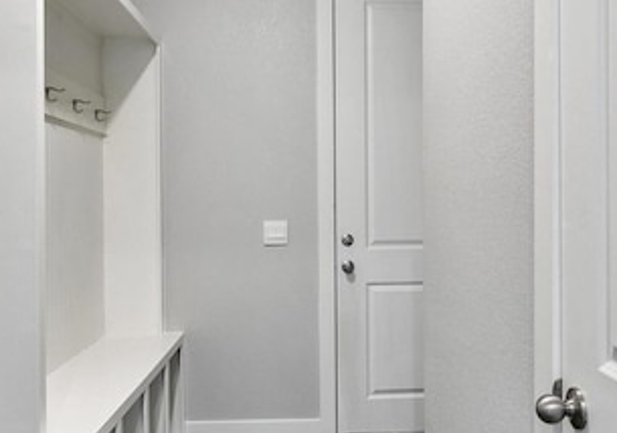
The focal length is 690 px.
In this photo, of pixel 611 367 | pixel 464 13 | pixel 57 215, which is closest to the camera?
pixel 611 367

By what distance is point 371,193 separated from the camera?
10.7 ft

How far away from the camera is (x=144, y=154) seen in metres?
3.19

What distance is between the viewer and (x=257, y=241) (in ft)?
10.7

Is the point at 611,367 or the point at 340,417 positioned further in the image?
the point at 340,417

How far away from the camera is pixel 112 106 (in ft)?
10.5

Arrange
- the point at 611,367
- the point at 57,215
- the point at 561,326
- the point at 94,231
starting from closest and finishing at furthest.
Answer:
1. the point at 611,367
2. the point at 561,326
3. the point at 57,215
4. the point at 94,231

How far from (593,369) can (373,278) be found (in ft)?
7.84

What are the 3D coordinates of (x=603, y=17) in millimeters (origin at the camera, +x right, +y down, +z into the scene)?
(370, -248, 851)

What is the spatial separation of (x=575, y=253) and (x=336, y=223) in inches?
92.6

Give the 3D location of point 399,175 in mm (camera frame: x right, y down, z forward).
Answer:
(438, -195, 3263)

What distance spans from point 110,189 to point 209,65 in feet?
2.41

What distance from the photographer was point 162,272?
3.23 meters

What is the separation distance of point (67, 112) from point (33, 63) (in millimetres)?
1010

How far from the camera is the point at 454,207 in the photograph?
1.66m

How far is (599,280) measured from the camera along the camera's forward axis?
859mm

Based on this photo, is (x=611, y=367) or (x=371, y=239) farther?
(x=371, y=239)

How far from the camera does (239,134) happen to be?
328 cm

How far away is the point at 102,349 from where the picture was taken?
2865mm

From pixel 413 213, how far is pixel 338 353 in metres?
0.76

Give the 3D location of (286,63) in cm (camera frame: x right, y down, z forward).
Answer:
(-10, -72, 328)

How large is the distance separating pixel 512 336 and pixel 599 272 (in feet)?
1.29

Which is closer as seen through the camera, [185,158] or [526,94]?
[526,94]
